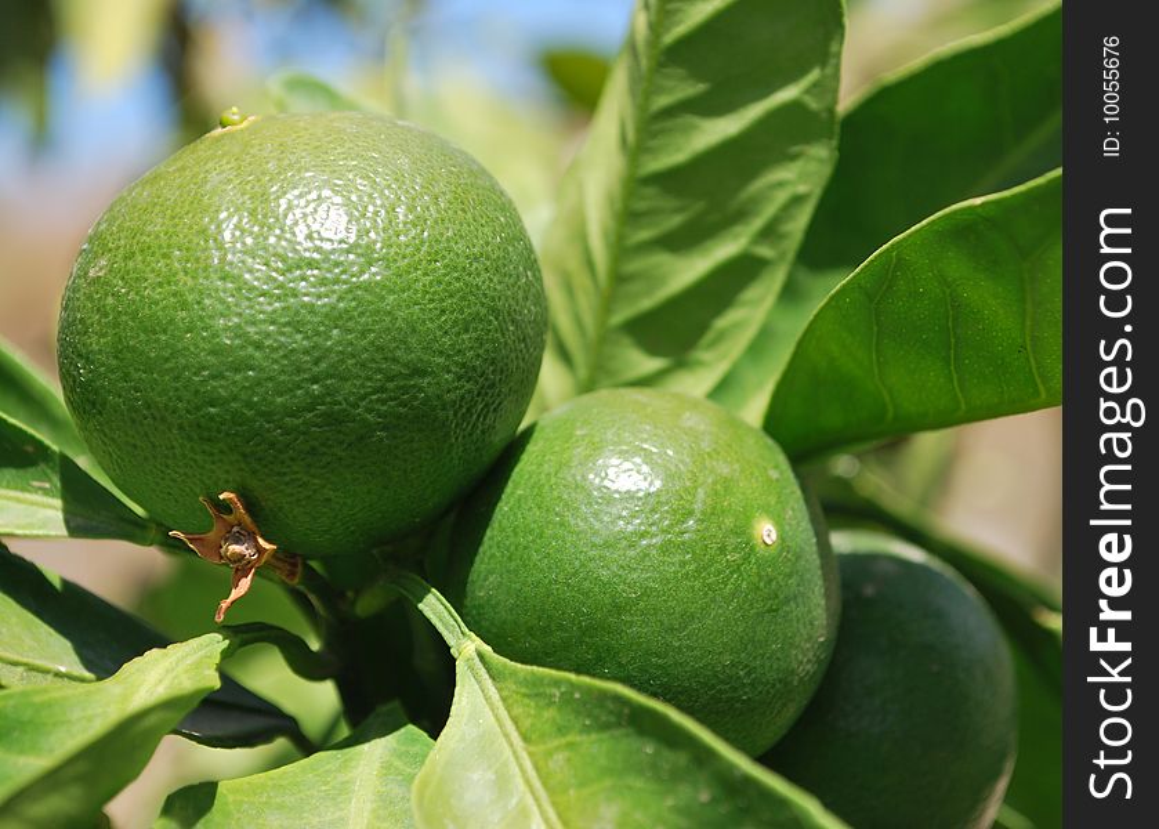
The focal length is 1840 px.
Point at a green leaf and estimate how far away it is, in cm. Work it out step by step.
Position in the image: (934, 328)
Edges: (777, 438), (1061, 239)
Apparent size = sqrt((1061 - 777)^2 + (438 - 239)^2) = 347 px
Real size: about 3.9 cm
Distance = focal length * real size / apparent size = 1840 * 3.9 / 347 = 20.7 cm
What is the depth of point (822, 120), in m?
0.227
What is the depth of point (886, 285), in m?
0.204
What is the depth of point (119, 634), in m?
0.217
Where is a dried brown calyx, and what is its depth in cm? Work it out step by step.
Position in the image: (238, 549)
Edges: (200, 499), (292, 583)
Apparent size = sqrt((292 - 200)^2 + (583 - 499)^2) = 125 px
Real size: about 1.3 cm
Distance = focal length * real size / apparent size = 1840 * 1.3 / 125 = 19.1 cm
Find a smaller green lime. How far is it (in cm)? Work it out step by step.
Position in the image: (652, 560)
Edges: (489, 477), (829, 648)
Apparent size = sqrt((829 - 489)^2 + (648 - 477)^2) = 381 px
Real size: about 4.1 cm
Distance = focal length * real size / apparent size = 1840 * 4.1 / 381 = 19.8 cm
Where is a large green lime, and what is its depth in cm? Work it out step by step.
Position in the image: (304, 329)
Edges: (64, 370), (540, 288)
Apparent size = sqrt((540 - 64)^2 + (370 - 288)^2) = 483 px
Real size: about 5.0 cm
Distance = focal length * real size / apparent size = 1840 * 5.0 / 483 = 19.0 cm
